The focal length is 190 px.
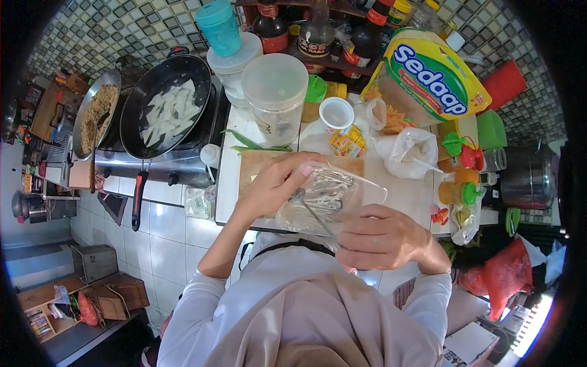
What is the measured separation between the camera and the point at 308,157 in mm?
255

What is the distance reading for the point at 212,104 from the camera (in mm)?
516

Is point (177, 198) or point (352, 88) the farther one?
point (177, 198)

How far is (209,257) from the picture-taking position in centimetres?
30.0

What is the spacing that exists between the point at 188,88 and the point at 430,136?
2.207 ft

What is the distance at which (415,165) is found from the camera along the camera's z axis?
0.332 metres

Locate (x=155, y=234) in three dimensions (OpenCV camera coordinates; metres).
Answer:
(-1.129, 0.396, 1.312)

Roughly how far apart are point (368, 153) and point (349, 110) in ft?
0.425

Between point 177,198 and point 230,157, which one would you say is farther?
point 177,198

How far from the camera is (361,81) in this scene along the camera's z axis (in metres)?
0.421

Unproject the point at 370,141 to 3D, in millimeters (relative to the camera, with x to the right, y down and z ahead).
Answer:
(209, -118, 422)

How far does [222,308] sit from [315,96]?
1.202 feet

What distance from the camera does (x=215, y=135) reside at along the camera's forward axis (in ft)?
1.810

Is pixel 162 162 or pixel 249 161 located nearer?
pixel 249 161

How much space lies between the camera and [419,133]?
31.0 centimetres

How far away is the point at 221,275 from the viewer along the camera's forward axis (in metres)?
0.325

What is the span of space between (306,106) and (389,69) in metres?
0.195

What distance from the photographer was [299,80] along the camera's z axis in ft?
0.707

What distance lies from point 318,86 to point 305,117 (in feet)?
0.318

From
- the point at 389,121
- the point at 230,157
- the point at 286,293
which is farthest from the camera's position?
the point at 230,157

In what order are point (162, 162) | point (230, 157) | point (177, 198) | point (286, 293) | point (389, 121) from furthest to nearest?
point (177, 198), point (162, 162), point (230, 157), point (389, 121), point (286, 293)

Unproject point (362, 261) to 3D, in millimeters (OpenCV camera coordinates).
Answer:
(74, 70, 163)

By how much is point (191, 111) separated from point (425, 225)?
0.741 metres
